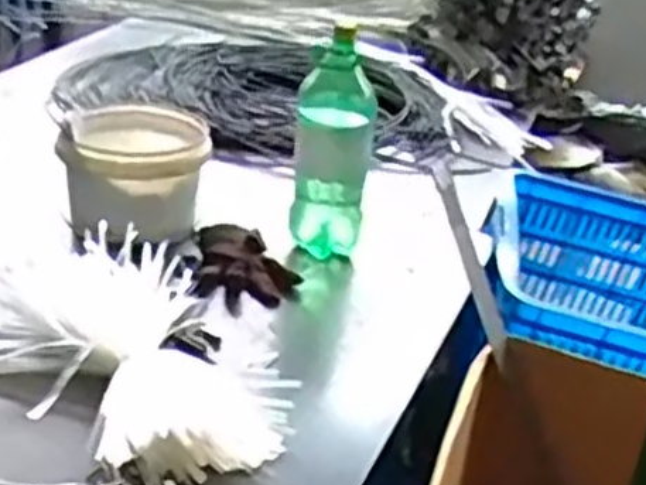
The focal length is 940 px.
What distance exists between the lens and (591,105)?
8.116 feet

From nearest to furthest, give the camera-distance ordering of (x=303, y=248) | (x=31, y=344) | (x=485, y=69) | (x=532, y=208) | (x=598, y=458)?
(x=31, y=344) → (x=598, y=458) → (x=303, y=248) → (x=532, y=208) → (x=485, y=69)

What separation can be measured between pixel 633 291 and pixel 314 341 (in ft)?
2.880

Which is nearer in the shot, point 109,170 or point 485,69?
point 109,170

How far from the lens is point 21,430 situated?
0.962 meters

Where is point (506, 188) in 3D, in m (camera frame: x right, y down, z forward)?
(0.318, -0.093, 1.649)

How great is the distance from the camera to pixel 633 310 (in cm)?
188.9

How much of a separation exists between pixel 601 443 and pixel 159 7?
75.41 inches

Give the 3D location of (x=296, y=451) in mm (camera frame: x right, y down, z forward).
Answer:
(-28, 220, 985)

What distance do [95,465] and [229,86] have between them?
1.233 m

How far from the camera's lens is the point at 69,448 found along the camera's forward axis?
0.920 metres

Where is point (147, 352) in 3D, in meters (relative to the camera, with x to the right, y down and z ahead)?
(-0.197, 0.124, 1.053)

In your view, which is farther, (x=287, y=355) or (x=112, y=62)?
(x=112, y=62)

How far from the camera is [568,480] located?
124.1 centimetres

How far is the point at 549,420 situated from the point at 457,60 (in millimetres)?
1249

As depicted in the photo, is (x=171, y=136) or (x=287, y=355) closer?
(x=287, y=355)

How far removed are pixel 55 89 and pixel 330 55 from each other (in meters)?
0.909

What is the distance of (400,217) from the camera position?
165.7 centimetres

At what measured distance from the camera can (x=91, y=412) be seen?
97.2 cm

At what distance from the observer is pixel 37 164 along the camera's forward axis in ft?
5.132

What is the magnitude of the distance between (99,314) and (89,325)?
18mm

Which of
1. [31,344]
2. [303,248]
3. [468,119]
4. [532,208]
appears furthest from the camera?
[468,119]

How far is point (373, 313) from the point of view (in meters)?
1.298
